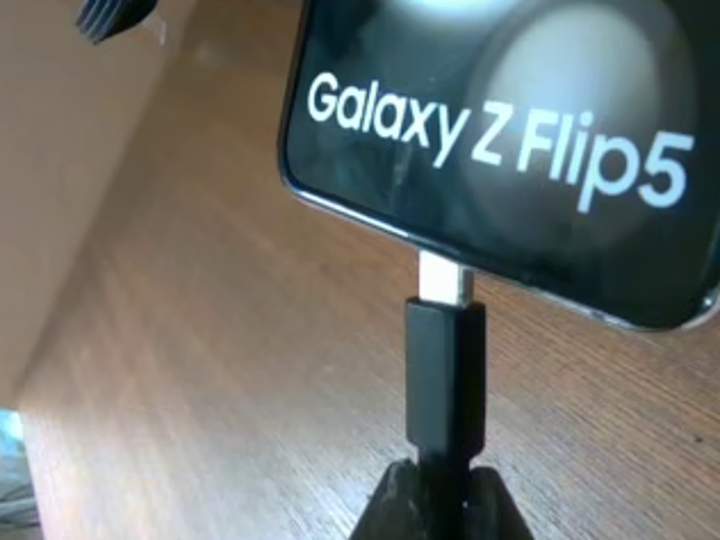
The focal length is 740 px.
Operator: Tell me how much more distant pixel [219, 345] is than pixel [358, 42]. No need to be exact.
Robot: 36cm
